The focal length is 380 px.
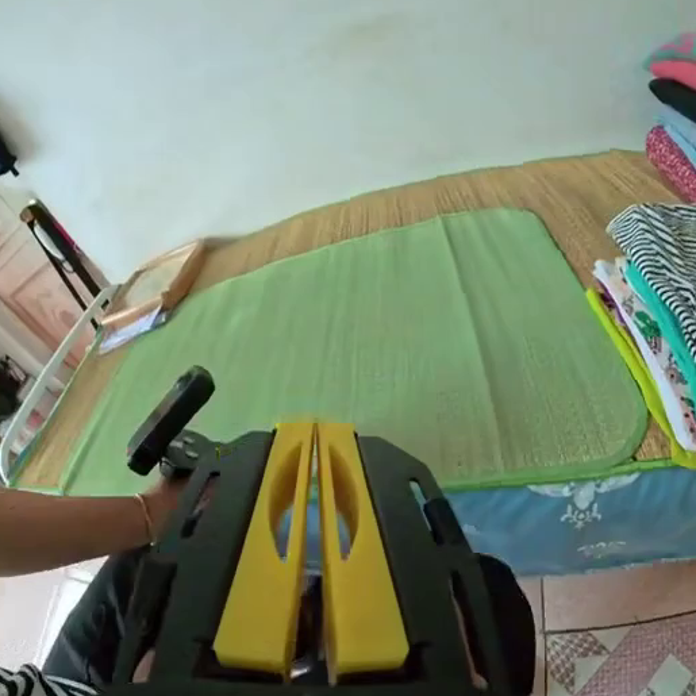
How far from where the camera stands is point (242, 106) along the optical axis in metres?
1.533

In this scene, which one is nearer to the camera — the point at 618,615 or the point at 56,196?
the point at 618,615

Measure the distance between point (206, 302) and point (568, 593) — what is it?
67.36 inches

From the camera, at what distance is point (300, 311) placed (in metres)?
1.098

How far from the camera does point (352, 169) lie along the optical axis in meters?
1.702

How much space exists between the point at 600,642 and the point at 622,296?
1.114 metres

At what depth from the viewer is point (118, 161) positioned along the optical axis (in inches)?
65.20

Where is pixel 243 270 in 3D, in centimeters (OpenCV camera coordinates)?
(-40.1, -31.3, 146.1)

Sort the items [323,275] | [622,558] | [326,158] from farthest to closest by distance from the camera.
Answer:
[326,158], [323,275], [622,558]

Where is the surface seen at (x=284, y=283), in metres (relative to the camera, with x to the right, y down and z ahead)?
(-0.206, -0.219, 1.252)

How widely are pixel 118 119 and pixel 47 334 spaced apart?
7.011ft

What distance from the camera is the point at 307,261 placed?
1311 millimetres

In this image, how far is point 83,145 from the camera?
1.588 m

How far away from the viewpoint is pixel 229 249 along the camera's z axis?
1.711 m

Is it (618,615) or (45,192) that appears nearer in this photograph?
(618,615)

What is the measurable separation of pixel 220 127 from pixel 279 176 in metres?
0.360

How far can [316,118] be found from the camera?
1565 millimetres

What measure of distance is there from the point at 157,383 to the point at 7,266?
2407 mm

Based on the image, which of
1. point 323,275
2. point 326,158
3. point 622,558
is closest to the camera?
point 622,558

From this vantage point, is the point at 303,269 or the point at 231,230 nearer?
the point at 303,269

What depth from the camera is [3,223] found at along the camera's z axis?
192.3cm

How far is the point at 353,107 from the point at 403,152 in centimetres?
29.2

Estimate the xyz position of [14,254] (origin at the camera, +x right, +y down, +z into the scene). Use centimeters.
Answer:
(-240.3, -84.9, 212.6)
